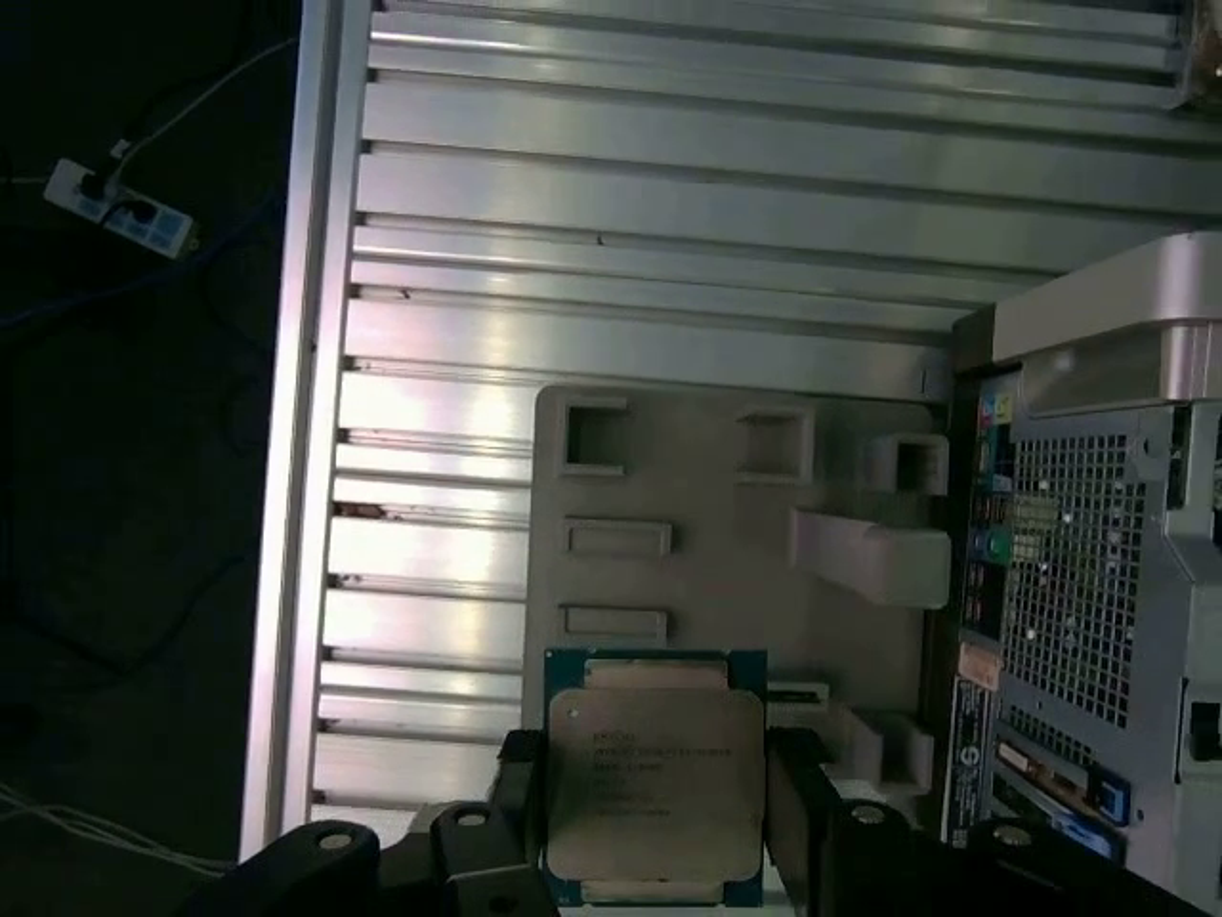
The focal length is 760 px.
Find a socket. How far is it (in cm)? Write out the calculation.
Pixel: (167, 234)
Edges: (52, 177), (191, 243)
Span in pixels = sqrt((191 - 52)^2 + (243 - 177)^2) = 154 px
True span: about 24.8 cm
Distance = focal length * true span / span in pixels = 760 * 24.8 / 154 = 122.4 cm
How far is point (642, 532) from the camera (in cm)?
39.9
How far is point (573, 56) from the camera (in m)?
0.414
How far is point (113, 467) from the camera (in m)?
1.197
